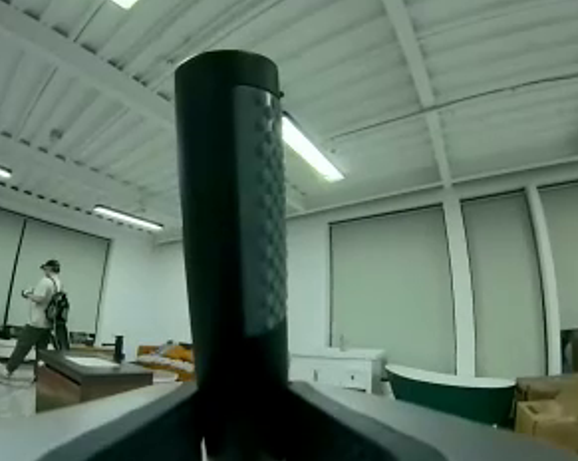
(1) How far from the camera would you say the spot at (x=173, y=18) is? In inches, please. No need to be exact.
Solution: Approximately 65 inches
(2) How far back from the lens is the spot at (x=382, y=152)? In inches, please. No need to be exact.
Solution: Approximately 130 inches
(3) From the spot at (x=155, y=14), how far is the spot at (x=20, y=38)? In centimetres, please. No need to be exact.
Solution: Approximately 94 centimetres
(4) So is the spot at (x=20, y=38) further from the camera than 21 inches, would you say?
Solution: Yes
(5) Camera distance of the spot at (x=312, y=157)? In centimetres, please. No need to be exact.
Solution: Approximately 276 centimetres
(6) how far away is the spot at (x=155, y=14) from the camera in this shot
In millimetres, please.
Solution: Approximately 1602 millimetres
